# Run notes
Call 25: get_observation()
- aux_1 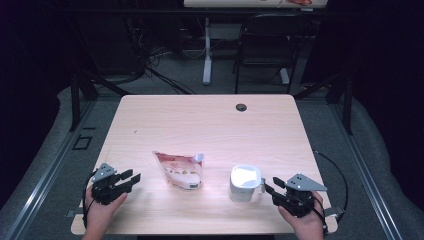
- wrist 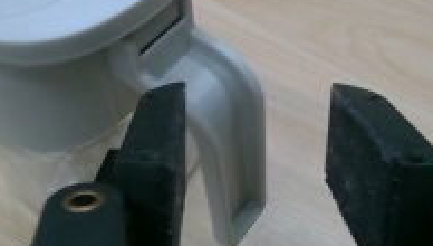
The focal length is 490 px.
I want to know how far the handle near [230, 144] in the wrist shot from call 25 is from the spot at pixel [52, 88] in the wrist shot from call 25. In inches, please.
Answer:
2 inches
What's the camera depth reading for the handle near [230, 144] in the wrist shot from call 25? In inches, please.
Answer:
6 inches
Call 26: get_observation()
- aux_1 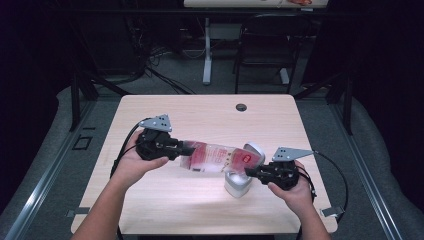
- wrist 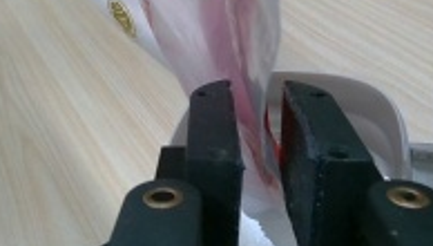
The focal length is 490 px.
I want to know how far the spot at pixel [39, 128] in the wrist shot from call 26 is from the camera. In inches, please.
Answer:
13 inches
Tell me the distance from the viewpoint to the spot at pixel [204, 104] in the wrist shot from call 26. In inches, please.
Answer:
4 inches
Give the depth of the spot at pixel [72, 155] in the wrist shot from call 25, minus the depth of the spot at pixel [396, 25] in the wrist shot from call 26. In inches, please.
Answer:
-8 inches
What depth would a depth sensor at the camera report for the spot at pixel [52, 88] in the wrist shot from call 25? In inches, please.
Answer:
5 inches
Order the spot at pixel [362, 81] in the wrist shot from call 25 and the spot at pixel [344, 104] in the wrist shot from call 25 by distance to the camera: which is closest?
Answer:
the spot at pixel [344, 104] in the wrist shot from call 25
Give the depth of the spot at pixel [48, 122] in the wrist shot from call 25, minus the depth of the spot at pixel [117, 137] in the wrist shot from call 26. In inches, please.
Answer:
-7 inches
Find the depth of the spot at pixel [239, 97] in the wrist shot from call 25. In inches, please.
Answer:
5 inches
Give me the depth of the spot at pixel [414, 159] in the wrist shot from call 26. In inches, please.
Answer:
6 inches
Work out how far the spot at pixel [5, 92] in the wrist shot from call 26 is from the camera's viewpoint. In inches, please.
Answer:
14 inches
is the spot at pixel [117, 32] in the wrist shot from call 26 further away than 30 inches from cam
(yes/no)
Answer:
no
